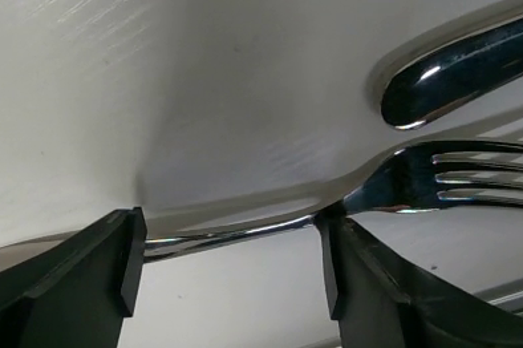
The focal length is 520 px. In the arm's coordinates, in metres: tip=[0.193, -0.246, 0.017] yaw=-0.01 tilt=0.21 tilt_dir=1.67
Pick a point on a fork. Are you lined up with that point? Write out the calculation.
Fork: at (429, 174)
Where the gripper would land: (231, 205)
Gap right in the picture ≈ 0.054 m
Gap up in the picture ≈ 0.017 m
Picture right, in the arm's axes = (cos(yaw), sin(yaw)) = (cos(-0.01), sin(-0.01)) = (1.000, -0.010)
Picture up, in the arm's axes = (-sin(yaw), cos(yaw)) = (0.010, 1.000)
Move = gap right × picture right + gap up × picture up = 0.054 × (1.000, -0.010) + 0.017 × (0.010, 1.000) = (0.054, 0.016) m
Goal = tip + move = (0.193, -0.246) + (0.054, 0.016) = (0.247, -0.230) m
Distance to move = √(0.054² + 0.016²) = 0.056 m
Lined up (within 0.02 m)? 0.056 ≥ 0.02, so no
